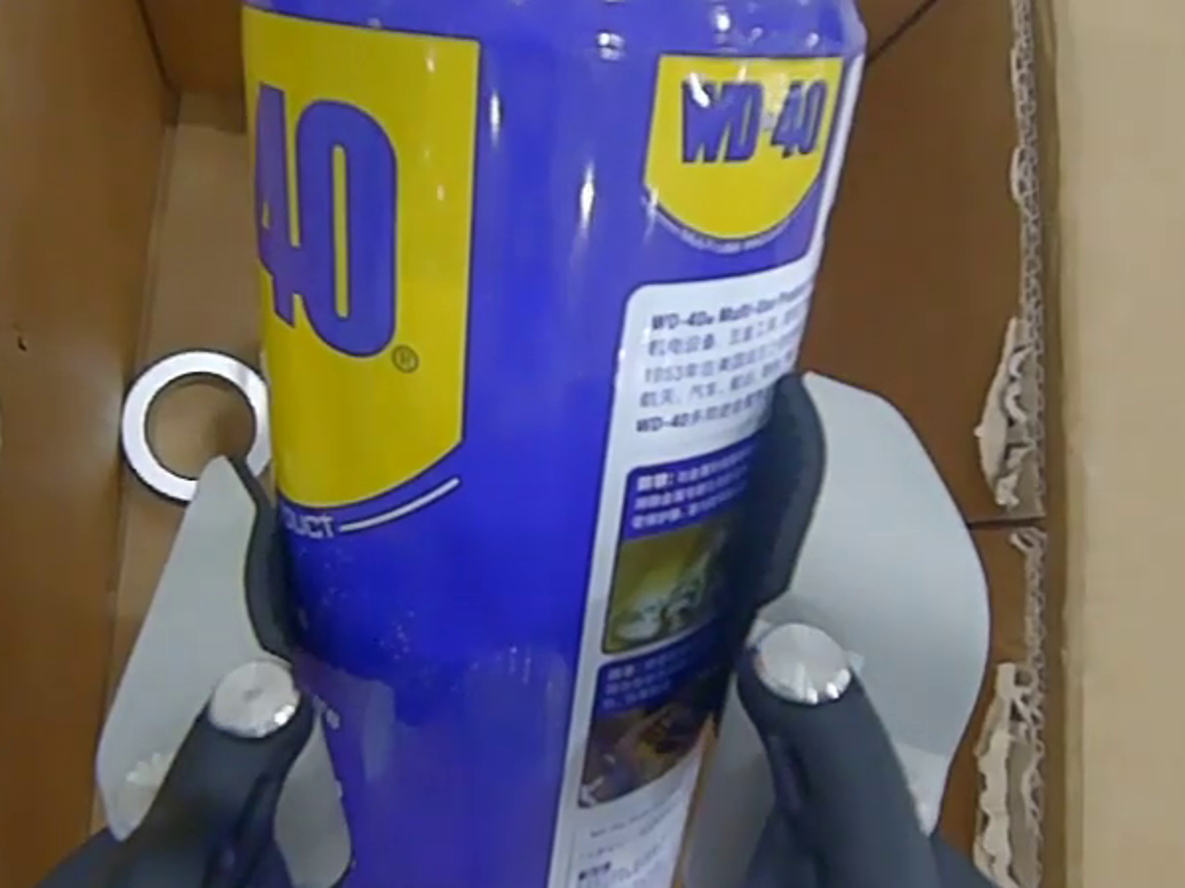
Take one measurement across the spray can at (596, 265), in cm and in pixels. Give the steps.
Real span ≈ 5.9 cm
Opposite edges: (260, 265), (820, 265)
Apparent span = 820 - 260 = 560 px
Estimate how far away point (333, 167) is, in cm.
8.7
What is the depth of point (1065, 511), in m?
0.204
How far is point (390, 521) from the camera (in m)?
0.101
